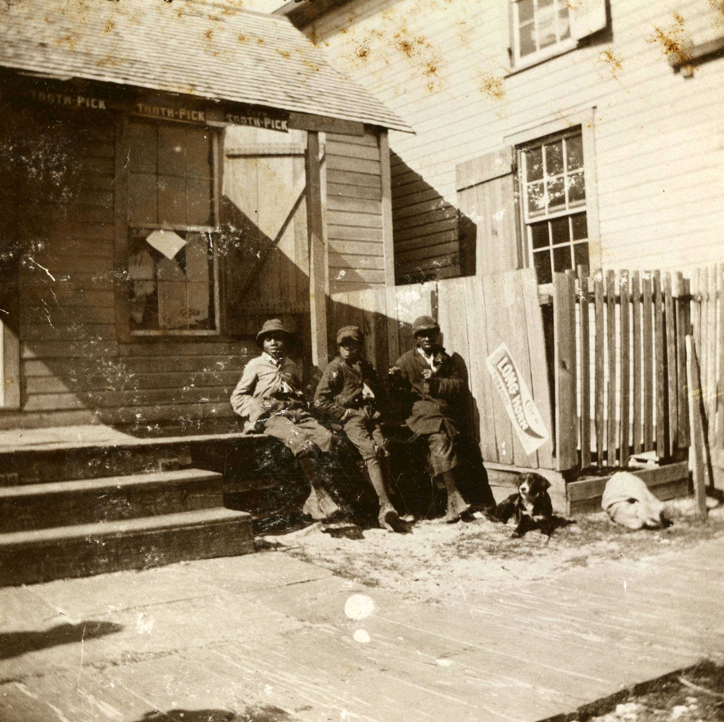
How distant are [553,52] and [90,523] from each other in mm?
6924

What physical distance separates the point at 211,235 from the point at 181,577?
423 cm

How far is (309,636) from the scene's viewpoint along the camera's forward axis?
133 inches

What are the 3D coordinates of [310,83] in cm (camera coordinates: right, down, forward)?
(-56, -299, 763)

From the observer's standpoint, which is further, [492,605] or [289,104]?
[289,104]

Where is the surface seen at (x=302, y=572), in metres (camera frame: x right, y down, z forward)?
(-0.38, 1.34, 4.49)

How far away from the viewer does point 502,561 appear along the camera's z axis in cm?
487

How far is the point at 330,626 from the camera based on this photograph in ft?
11.6

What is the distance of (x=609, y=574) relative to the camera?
444 cm

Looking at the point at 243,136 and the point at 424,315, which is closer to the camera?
the point at 424,315

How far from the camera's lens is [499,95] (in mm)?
8719

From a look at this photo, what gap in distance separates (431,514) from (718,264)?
3324 millimetres

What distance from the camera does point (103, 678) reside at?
9.32 ft

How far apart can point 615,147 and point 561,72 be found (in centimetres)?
122

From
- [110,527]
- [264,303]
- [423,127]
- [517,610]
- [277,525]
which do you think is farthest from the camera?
[423,127]

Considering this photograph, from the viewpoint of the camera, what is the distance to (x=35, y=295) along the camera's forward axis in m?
6.59

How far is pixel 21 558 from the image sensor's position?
164 inches

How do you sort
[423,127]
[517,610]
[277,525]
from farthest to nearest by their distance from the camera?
1. [423,127]
2. [277,525]
3. [517,610]

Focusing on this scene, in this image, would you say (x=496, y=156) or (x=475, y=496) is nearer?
(x=475, y=496)

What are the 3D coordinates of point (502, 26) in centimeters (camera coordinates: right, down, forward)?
(169, -403, 853)

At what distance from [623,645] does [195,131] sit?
21.7 ft

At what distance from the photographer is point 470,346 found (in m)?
6.40

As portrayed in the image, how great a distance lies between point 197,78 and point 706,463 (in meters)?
5.61
